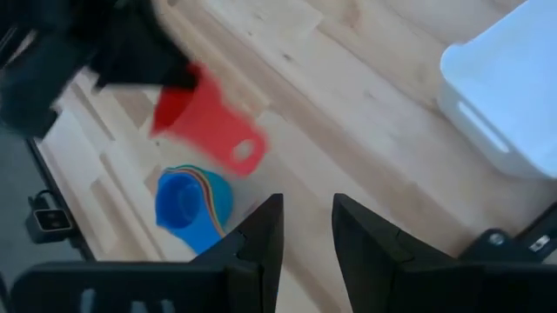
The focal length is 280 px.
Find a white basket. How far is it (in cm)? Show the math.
Position in the image: (520, 109)
Edge pixels: (497, 22), (497, 168)
Size in the image = 168 - 22 = 146 px
Real size ≈ 13.3 cm
Depth = focal length · real size / size in the image = 280 · 13.3 / 146 = 25.5 cm
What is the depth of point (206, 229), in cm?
30.5
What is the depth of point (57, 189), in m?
0.50
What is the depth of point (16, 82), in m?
0.13
